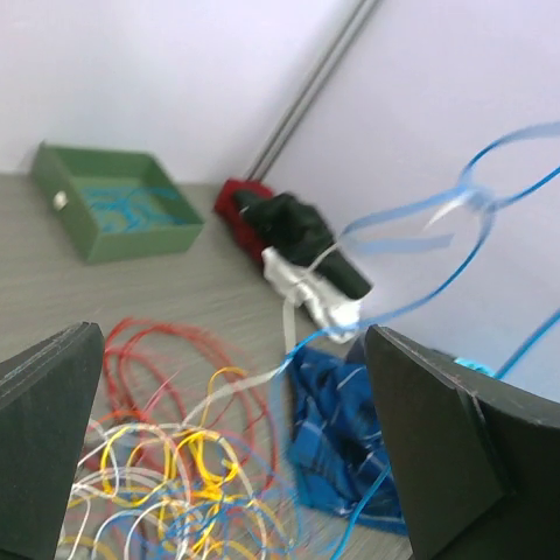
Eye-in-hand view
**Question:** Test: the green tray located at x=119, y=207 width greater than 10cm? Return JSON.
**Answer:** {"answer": true}

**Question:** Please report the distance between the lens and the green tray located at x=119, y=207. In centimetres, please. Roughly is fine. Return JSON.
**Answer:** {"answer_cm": 73}

